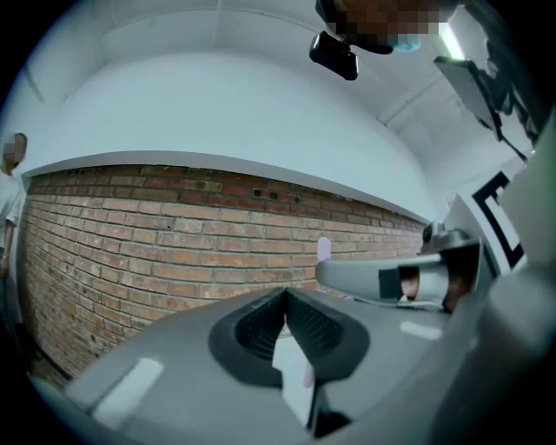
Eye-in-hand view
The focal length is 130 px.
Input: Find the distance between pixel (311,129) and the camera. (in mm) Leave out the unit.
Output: 587
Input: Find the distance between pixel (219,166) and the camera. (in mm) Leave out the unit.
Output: 450
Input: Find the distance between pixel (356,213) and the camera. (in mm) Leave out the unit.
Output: 739
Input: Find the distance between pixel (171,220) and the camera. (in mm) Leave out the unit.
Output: 412
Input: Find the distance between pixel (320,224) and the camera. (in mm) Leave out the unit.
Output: 623
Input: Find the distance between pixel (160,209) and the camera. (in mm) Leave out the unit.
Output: 403
